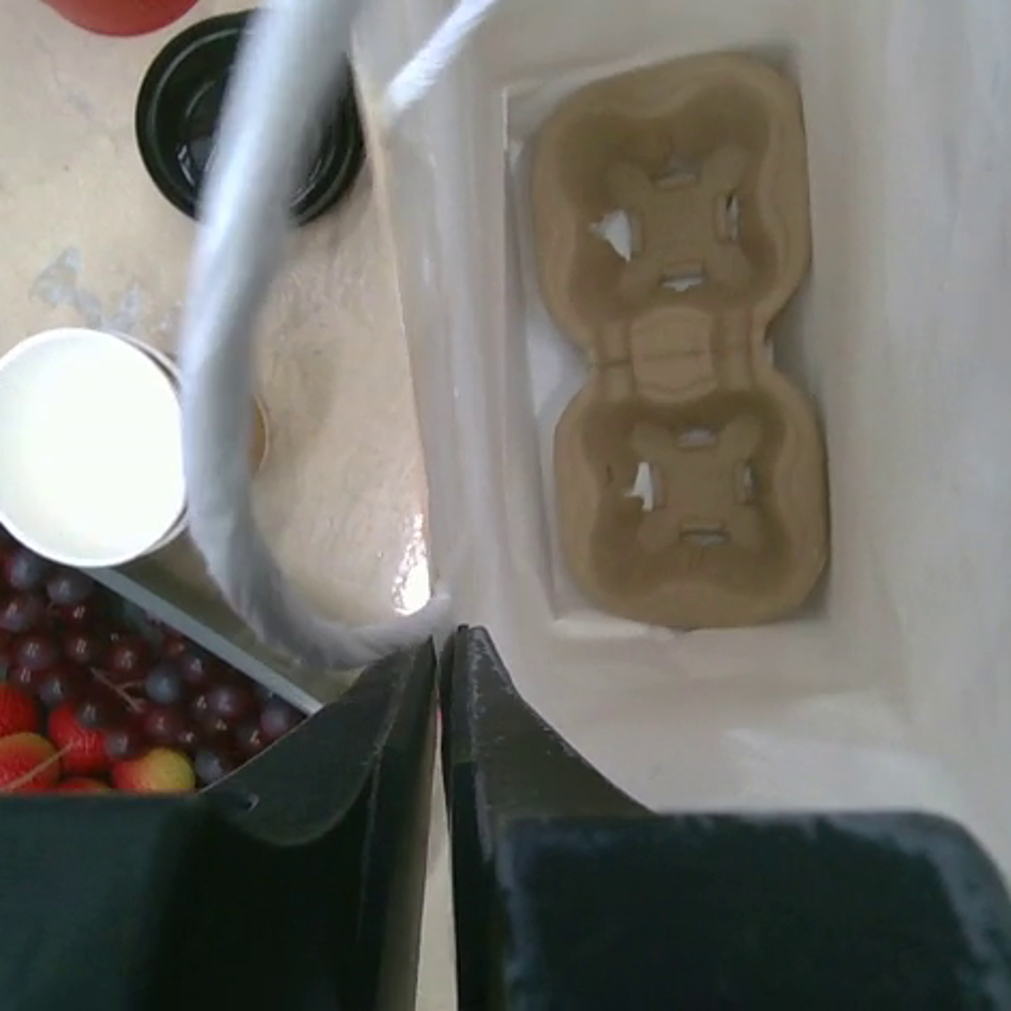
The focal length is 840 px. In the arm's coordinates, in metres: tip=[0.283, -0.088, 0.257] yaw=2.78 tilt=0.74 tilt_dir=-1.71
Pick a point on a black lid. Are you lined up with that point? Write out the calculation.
Black lid: at (180, 99)
Where the gripper would land if lowered straight down: (567, 493)
Gap right in the picture ≈ -0.163 m
Gap up in the picture ≈ 0.168 m
Picture right, in the arm's axes = (cos(yaw), sin(yaw)) = (cos(2.78), sin(2.78)) = (-0.935, 0.354)
Picture up, in the arm's axes = (-sin(yaw), cos(yaw)) = (-0.354, -0.935)
Move = gap right * picture right + gap up * picture up = -0.163 * (-0.935, 0.354) + 0.168 * (-0.354, -0.935) = (0.093, -0.215) m
Goal = tip + move = (0.283, -0.088) + (0.093, -0.215) = (0.376, -0.303) m
Length of the move = sqrt(0.093^2 + (-0.215)^2) = 0.234 m
Lined up (within 0.02 m)? 0.234 >= 0.02, so no
